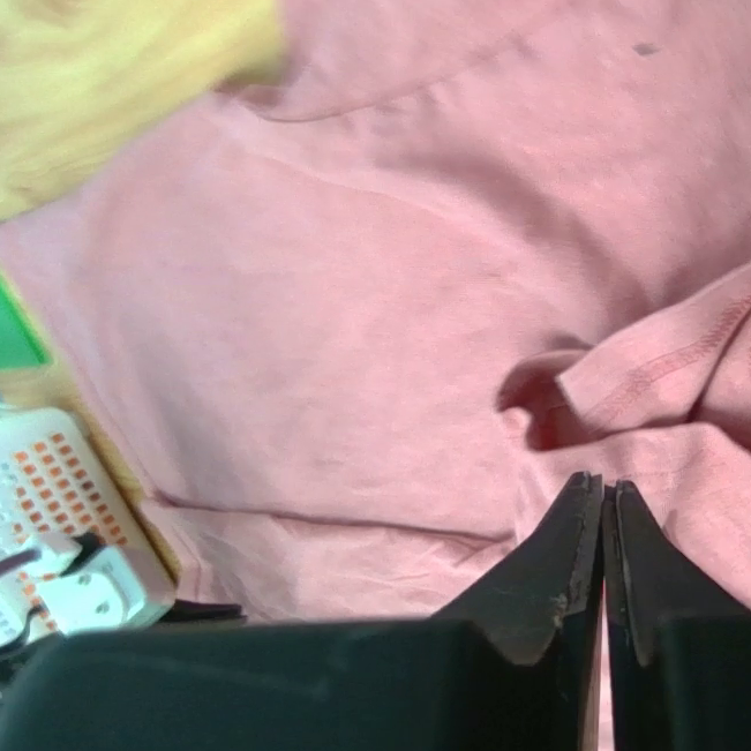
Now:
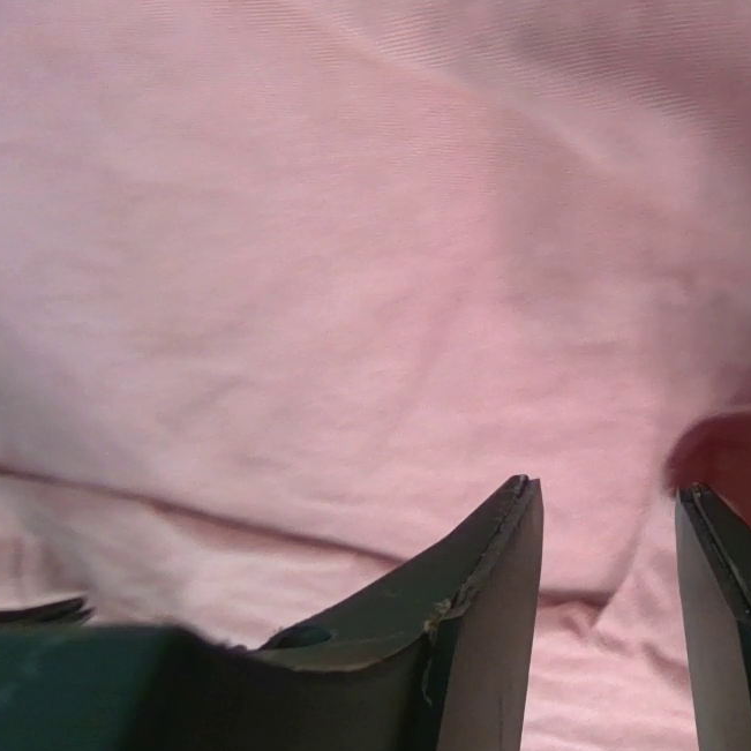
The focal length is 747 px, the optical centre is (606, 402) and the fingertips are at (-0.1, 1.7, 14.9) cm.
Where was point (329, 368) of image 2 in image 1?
[352, 380]
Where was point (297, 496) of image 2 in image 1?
[349, 487]
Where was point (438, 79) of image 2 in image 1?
[370, 188]
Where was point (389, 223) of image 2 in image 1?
[364, 274]
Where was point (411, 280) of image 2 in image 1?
[380, 309]
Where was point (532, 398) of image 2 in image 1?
[455, 377]
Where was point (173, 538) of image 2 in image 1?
[284, 538]
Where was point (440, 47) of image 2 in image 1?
[371, 171]
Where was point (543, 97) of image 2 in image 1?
[409, 185]
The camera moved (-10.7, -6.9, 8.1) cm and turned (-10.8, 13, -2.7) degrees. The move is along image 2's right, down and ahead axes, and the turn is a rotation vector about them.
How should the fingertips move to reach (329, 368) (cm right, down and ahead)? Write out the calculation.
Same point in image 1: (352, 380)
Lens distortion: small
With the camera's turn undone = (352, 380) rotated by (10.8, -13, 2.7) degrees = (138, 207)
Shift in x = 138 - 329 = -191 px
Pixels from centre = 138 - 606 = -468 px
Depth = (focal length * move right - pixels from centre * move ahead) / shift = (747 * (-10.7) - (-468) * 8.1) / (-191) = (-7992.9 - (-3790.8)) / (-191) = -4202.1 / (-191) = 22.0 cm
Right of the camera = (x - centre x) * depth / focal length = (329 - 606) * 22.0 / 747 = -8.2 cm
Down from the camera = (y - centre y) * depth / focal length = (368 - 402) * 22.0 / 747 = -1.0 cm
From the fingertips = (right, down, depth) - fingertips = (-8.2, -1.0, 22.0) - (-0.1, 1.7, 14.9) = (-8.1, -2.7, 7.1) cm
Would the fingertips close on that exact spot? no
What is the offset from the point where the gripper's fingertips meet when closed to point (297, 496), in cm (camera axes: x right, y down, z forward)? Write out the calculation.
Same point in image 1: (349, 487)
Lens distortion: small
With the camera's turn undone = (349, 487) rotated by (10.8, -13, 2.7) degrees = (139, 329)
Shift in y = 329 - 496 = -167 px
Pixels from centre = 329 - 402 = -73 px
Depth = (focal length * move down - pixels from centre * move ahead) / shift = (747 * (-6.9) - (-73) * 8.1) / (-167) = (-5154.3 - (-591.3)) / (-167) = -4563 / (-167) = 27.3 cm
Right of the camera = (x - centre x) * depth / focal length = (297 - 606) * 27.3 / 747 = -11.3 cm
Down from the camera = (y - centre y) * depth / focal length = (496 - 402) * 27.3 / 747 = 3.4 cm
From the fingertips = (right, down, depth) - fingertips = (-11.3, 3.4, 27.3) - (-0.1, 1.7, 14.9) = (-11.2, 1.7, 12.4) cm
Would the fingertips close on that exact spot? no
